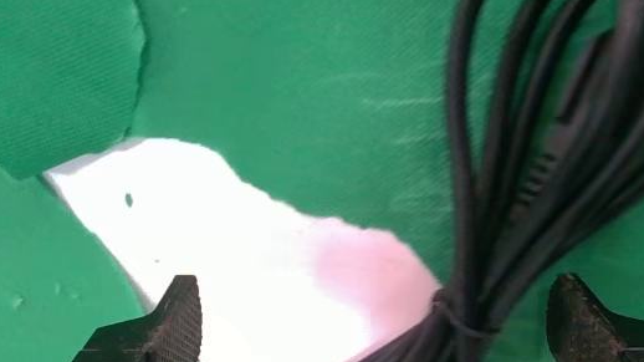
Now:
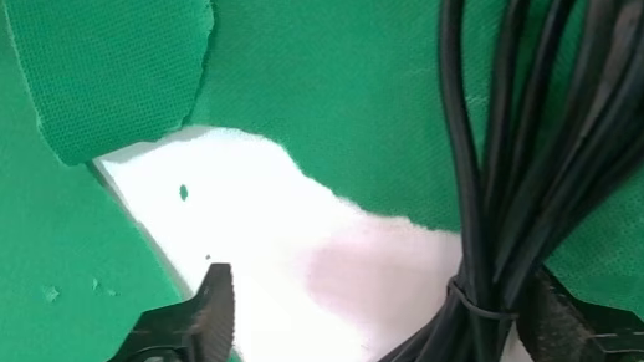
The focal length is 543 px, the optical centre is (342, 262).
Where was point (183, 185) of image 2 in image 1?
[128, 194]
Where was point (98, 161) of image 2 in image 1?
[48, 173]
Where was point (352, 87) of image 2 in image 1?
[282, 97]
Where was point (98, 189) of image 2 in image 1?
[50, 200]
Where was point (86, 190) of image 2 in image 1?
[38, 202]
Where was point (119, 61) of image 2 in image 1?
[57, 79]
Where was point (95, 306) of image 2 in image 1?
[56, 312]
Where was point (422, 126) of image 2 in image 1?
[349, 131]
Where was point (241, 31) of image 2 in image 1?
[173, 46]
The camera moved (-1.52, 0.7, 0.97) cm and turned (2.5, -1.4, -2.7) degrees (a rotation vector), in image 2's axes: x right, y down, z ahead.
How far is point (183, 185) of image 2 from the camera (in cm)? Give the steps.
Same point in image 1: (128, 194)
Lens distortion: small
With the camera's turn undone = (128, 194) rotated by (-2.5, 1.4, 2.7) degrees = (147, 209)
Parallax in x = 147 - 183 = -36 px
Pixels from centre = 147 - 342 = -195 px
Depth = (focal length × move right - pixels from centre × move ahead) / parallax = (543 × (-1.52) - (-195) × 0.97) / (-36) = (-825.36 - (-189.15)) / (-36) = -636.21 / (-36) = 17.7 cm
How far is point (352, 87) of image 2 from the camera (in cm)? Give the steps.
Same point in image 1: (282, 97)
Lens distortion: small
With the camera's turn undone = (282, 97) rotated by (-2.5, 1.4, 2.7) degrees = (303, 121)
Parallax in x = 303 - 352 = -49 px
Pixels from centre = 303 - 342 = -39 px
Depth = (focal length × move right - pixels from centre × move ahead) / parallax = (543 × (-1.52) - (-39) × 0.97) / (-49) = (-825.36 - (-37.83)) / (-49) = -787.53 / (-49) = 16.1 cm
